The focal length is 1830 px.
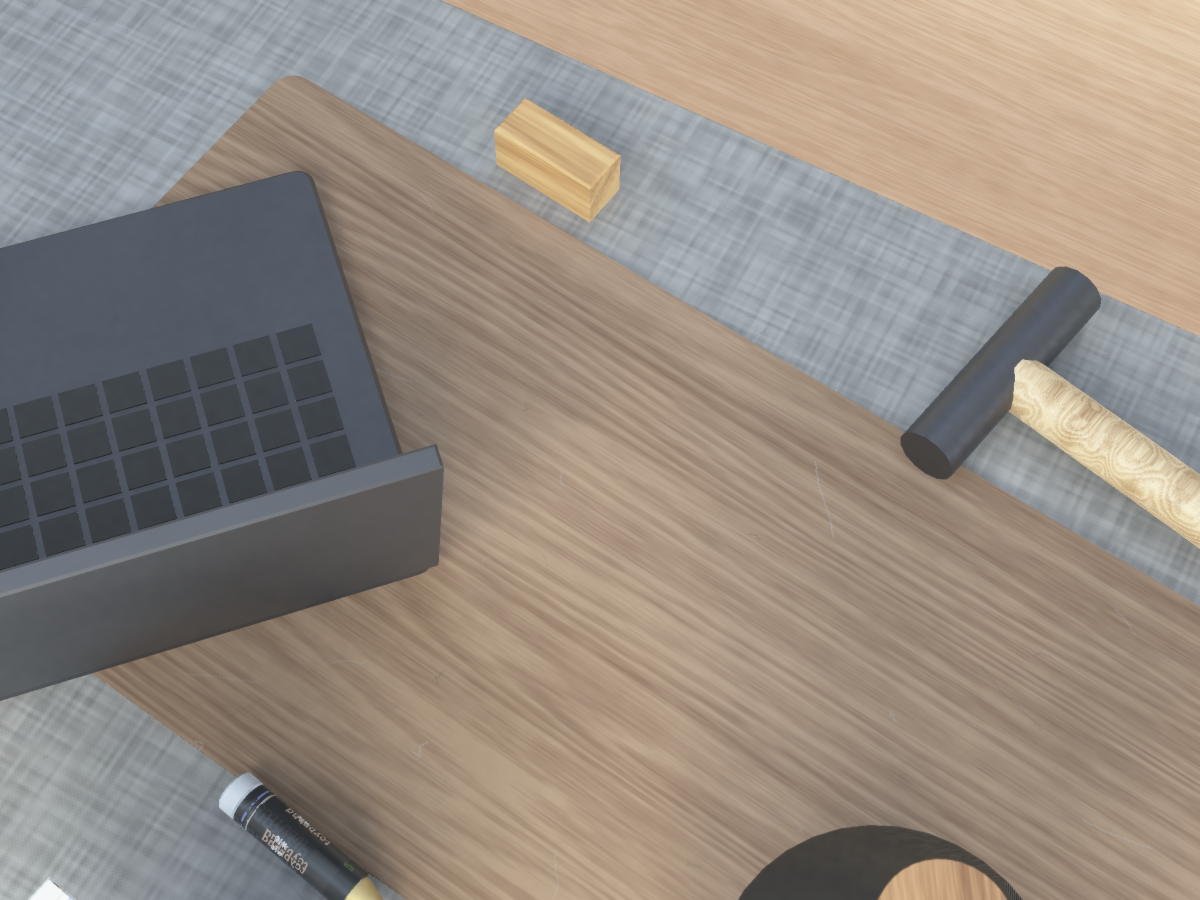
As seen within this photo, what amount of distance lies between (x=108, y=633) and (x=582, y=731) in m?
0.188

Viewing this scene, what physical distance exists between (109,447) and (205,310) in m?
0.076

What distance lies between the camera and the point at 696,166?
2.797 feet

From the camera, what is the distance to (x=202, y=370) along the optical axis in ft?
2.565

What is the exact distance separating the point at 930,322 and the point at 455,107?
24.6cm

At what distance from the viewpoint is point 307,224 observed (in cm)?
81.7

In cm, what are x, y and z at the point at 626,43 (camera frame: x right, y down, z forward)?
(2.0, -30.8, 138.3)

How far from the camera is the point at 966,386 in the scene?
0.769m

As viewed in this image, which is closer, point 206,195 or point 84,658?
point 84,658

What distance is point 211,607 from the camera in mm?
675

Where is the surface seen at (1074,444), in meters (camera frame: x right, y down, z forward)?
(0.199, -0.002, 0.766)

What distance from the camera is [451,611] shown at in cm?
74.7

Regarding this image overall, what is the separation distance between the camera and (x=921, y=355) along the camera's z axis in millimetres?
808

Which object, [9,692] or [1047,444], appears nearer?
[9,692]

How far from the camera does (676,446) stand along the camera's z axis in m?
0.783

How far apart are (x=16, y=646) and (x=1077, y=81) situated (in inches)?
31.85

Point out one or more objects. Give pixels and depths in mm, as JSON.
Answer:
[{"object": "hammer", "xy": [1051, 408], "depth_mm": 767}]

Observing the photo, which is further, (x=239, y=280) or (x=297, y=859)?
(x=239, y=280)
